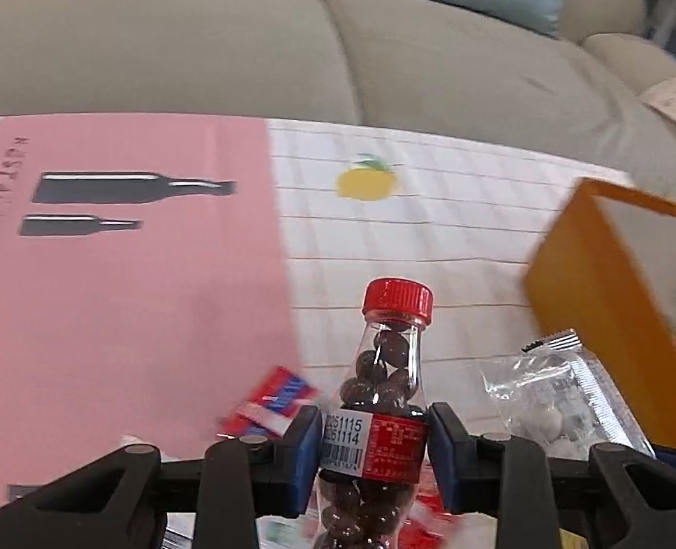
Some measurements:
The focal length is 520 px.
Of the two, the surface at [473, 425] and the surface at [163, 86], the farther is the surface at [163, 86].
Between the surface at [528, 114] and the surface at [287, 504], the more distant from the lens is the surface at [528, 114].
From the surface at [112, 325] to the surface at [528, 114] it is 61.5 centimetres.
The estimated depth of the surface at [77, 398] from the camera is 27.4 centimetres.
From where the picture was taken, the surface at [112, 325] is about 31.5 centimetres away.
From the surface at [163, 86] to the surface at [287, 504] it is 53.9 centimetres.
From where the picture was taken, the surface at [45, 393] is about 27.0 centimetres away.
